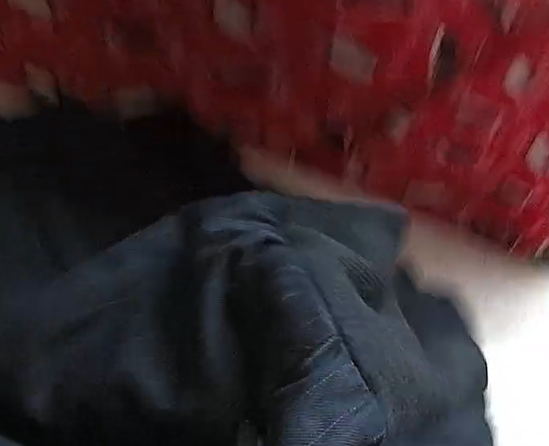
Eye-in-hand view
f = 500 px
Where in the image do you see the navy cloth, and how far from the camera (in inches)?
(296,342), 4.4 inches

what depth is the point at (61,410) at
Depth: 5.6 inches.

